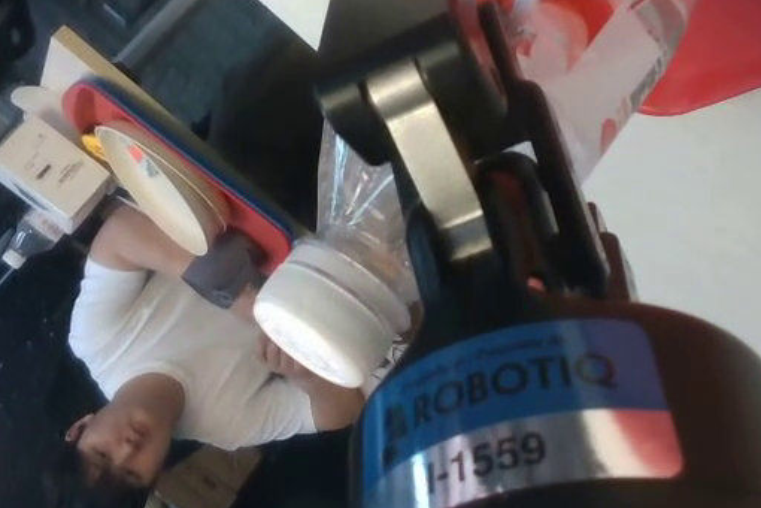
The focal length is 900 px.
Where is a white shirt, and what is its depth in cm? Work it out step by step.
Position in the image: (139, 323)
Edges: (77, 302), (314, 431)
Apparent size = sqrt((314 - 77)^2 + (431 - 302)^2) = 270 px
Real size: about 53.8 cm
Distance from the camera = focal length * real size / apparent size = 900 * 53.8 / 270 = 179.3 cm
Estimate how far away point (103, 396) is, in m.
1.799
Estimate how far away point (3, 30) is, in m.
2.474
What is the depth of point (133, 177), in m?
1.307
